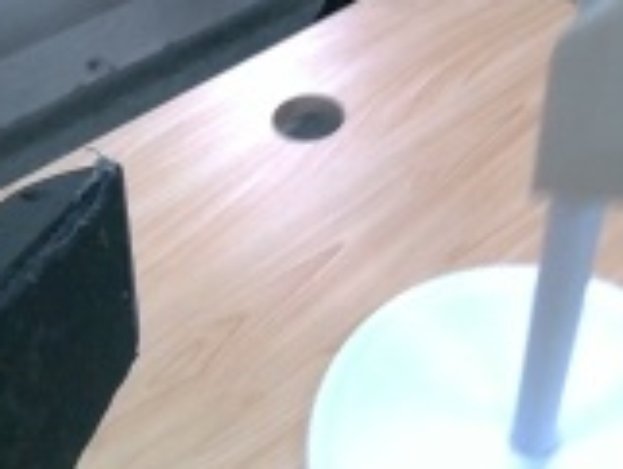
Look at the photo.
Prompt: Give me the depth of the spot at (67, 292). In mm, please.
Response: Depth: 86 mm.

Prompt: What depth does the camera see the spot at (605, 87) at? In mm, please.
Response: It's about 206 mm away.

Prompt: Range to the spot at (346, 67)? In mm, please.
Response: It's about 616 mm away.

Prompt: From this vantage point, how far off is the spot at (203, 32)? In mm, please.
Response: The spot at (203, 32) sits about 1782 mm away.

Prompt: Find the depth of the spot at (365, 215). In mm, please.
Response: Around 512 mm.

Prompt: For this image, determine the depth of the spot at (299, 195). In mm, please.
Response: About 527 mm.

